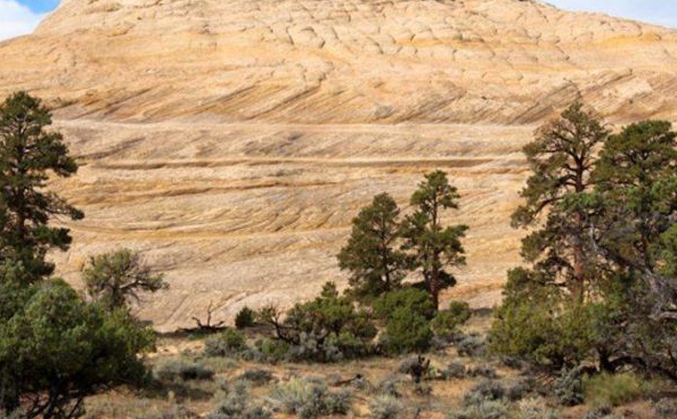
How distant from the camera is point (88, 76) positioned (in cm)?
7101

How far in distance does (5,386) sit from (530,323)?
15.2 m

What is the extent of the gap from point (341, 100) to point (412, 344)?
43.7m

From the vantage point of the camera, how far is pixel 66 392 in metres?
11.2

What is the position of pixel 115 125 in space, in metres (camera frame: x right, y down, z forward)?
(-21.04, -7.90, 62.22)

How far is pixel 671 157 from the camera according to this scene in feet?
86.5

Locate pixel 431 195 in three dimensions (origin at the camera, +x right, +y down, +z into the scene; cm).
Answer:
(500, -81, 3710)

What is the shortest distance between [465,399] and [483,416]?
4762 mm

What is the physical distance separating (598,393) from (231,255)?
111 feet

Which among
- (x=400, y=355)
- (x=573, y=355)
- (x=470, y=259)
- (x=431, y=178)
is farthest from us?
(x=470, y=259)

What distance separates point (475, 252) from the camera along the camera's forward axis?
47768 mm

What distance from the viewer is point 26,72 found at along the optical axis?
71.1 m

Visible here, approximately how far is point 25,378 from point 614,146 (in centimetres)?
2326

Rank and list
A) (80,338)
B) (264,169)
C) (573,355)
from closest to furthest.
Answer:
(80,338) < (573,355) < (264,169)

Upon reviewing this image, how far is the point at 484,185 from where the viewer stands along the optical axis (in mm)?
56232

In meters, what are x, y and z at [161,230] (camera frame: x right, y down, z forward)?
(-13.70, 1.62, 51.60)

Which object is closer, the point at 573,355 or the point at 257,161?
the point at 573,355

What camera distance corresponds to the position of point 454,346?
29640 mm

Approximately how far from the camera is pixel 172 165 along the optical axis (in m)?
58.2

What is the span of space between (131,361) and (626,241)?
1084cm

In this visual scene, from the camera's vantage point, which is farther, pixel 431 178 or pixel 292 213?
pixel 292 213

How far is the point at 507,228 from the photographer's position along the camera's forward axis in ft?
165

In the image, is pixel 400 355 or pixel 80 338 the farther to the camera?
pixel 400 355
